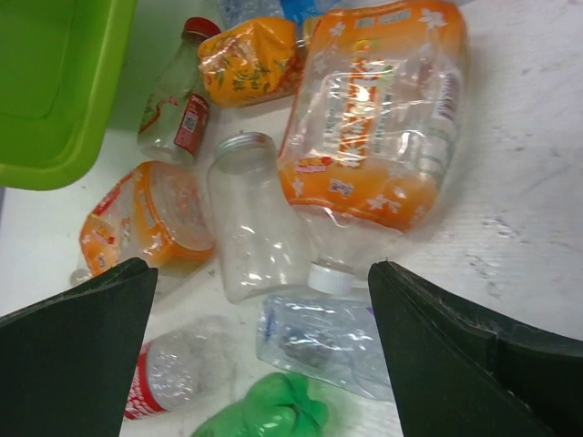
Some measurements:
Going by the picture, should the tall lime-green plastic bin at pixel (x=5, y=66) be shifted right or left to make it less off-centre?
Right.
Is the tall lime-green plastic bin at pixel (x=5, y=66) closer to the image's left edge than to its right edge?
Yes.
